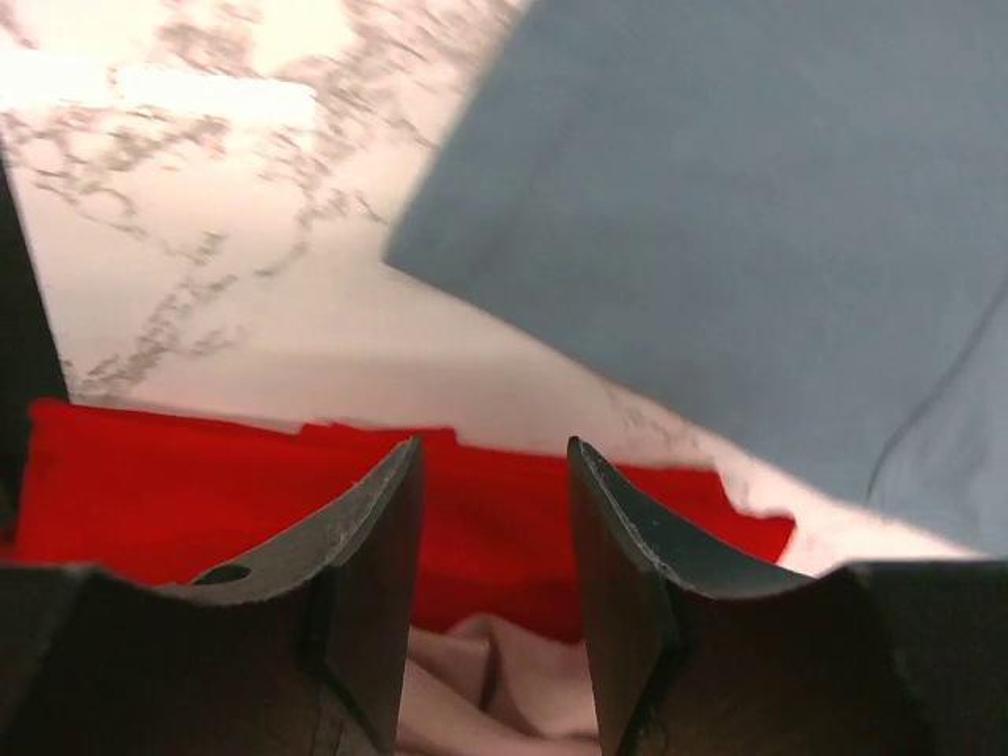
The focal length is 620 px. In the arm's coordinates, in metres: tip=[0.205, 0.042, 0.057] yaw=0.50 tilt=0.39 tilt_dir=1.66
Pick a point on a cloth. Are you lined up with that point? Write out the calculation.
Cloth: pixel (733, 200)
Where the gripper would land: (466, 364)
Error right in the picture ≈ 0.080 m
Error up in the picture ≈ 0.049 m
Picture right, in the arm's axes = (cos(yaw), sin(yaw)) = (cos(0.50), sin(0.50)) = (0.878, 0.479)
Picture up, in the arm's axes = (-sin(yaw), cos(yaw)) = (-0.479, 0.878)
Move = error right × picture right + error up × picture up = 0.080 × (0.878, 0.479) + 0.049 × (-0.479, 0.878) = (0.047, 0.081) m
Goal = tip + move = (0.205, 0.042) + (0.047, 0.081) = (0.252, 0.123) m
Length of the move = √(0.047² + 0.081²) = 0.094 m
Lined up (within 0.02 m)? 0.094 ≥ 0.02, so no
